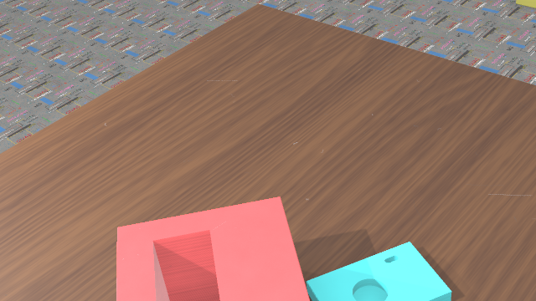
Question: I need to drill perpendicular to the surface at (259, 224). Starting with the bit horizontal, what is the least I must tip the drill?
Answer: 90 deg

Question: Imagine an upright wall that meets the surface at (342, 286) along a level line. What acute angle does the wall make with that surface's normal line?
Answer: 0 deg

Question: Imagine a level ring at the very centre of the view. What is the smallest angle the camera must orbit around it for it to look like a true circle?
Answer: 53 deg

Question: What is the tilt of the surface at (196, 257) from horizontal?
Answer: 90 deg

